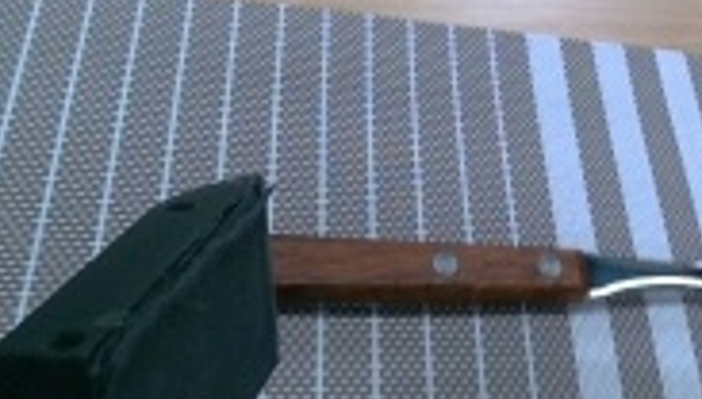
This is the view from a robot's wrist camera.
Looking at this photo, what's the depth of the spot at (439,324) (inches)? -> Around 8.2 inches
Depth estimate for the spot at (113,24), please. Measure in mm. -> Around 249 millimeters
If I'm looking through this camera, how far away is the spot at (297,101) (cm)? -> Around 24.0 centimeters
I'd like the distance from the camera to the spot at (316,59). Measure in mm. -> Around 249 millimeters
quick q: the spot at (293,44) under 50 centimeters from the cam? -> Yep
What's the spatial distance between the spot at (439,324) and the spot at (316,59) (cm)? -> Around 8.9 centimeters
